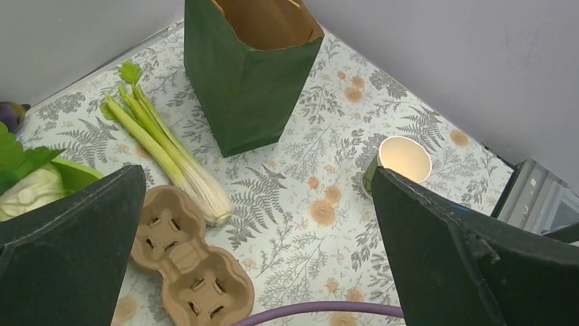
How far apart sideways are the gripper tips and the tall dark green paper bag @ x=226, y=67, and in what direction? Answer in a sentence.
The lateral shift required before the jaws line up with the tall dark green paper bag is 5 cm to the left.
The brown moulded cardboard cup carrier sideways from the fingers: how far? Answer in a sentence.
With respect to the gripper tips, the lateral displacement of the brown moulded cardboard cup carrier is 7 cm to the left.
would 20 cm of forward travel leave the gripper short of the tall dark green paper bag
yes
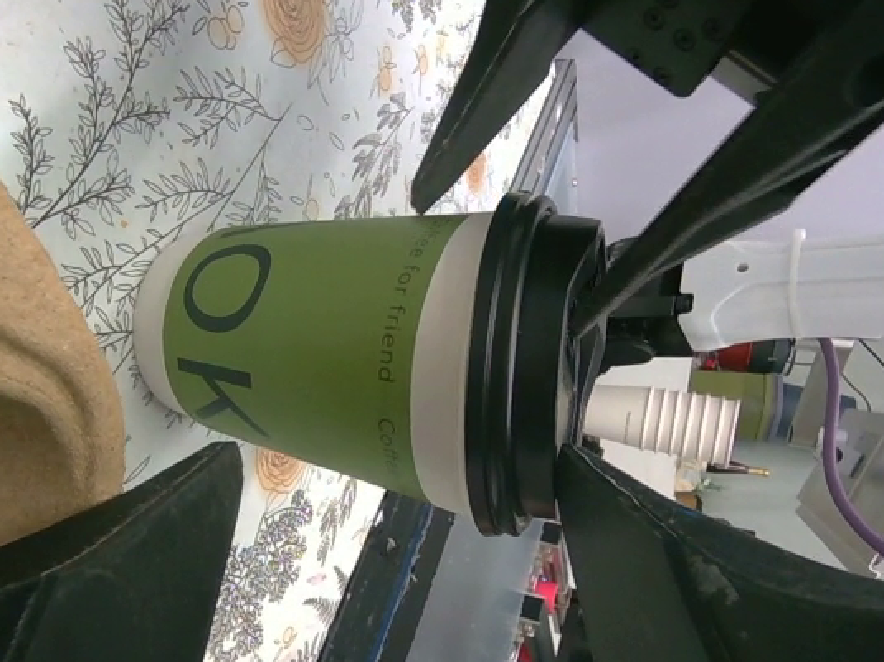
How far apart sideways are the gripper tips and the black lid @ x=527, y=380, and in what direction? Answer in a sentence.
The lateral shift required before the jaws line up with the black lid @ x=527, y=380 is 3 cm to the right.
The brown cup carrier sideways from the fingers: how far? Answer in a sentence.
With respect to the gripper tips, the lateral displacement of the brown cup carrier is 5 cm to the left.
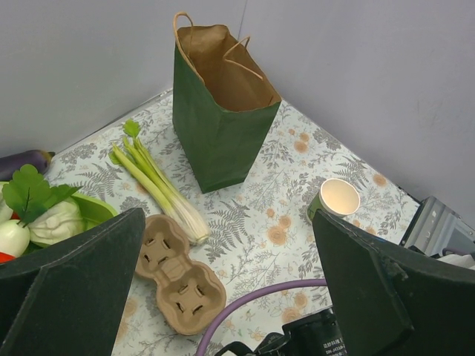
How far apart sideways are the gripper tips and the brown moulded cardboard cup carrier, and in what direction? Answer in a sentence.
The lateral shift required before the jaws line up with the brown moulded cardboard cup carrier is 7 cm to the left.
